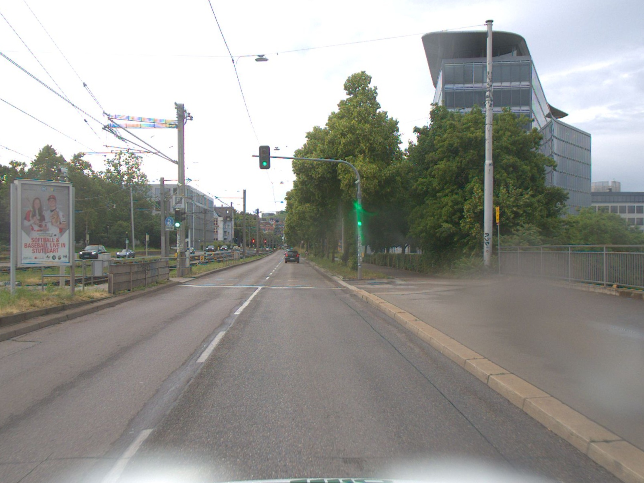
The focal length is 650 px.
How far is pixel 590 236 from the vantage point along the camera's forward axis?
179ft

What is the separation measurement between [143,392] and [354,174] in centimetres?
2844

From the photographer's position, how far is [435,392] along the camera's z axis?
675 cm

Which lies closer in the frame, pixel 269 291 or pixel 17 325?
pixel 17 325

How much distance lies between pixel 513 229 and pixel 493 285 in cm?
759

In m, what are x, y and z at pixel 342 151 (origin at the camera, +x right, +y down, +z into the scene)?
(1.19, -4.92, 37.27)

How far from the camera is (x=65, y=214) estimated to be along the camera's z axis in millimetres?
15165

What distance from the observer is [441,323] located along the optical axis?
1175cm

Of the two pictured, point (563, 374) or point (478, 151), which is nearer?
point (563, 374)

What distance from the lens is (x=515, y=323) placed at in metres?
12.1

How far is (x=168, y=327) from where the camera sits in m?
12.0

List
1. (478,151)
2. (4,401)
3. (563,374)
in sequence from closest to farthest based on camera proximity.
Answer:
1. (4,401)
2. (563,374)
3. (478,151)

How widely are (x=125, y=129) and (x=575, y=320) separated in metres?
24.1

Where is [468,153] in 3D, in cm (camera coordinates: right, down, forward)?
(731, -417, 3268)

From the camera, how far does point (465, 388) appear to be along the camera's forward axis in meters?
7.03

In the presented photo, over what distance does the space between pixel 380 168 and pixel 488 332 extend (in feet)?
90.2

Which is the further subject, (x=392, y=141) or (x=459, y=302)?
(x=392, y=141)

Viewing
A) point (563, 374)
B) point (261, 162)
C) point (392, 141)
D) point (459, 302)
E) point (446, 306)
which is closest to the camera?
point (563, 374)

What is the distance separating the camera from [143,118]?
3100 centimetres

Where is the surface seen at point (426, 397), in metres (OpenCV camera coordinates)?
(1.05, 1.50, 6.58)

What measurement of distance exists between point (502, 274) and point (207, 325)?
17.9 metres

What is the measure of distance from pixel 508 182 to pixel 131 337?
24.6 m

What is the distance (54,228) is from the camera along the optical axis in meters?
15.0
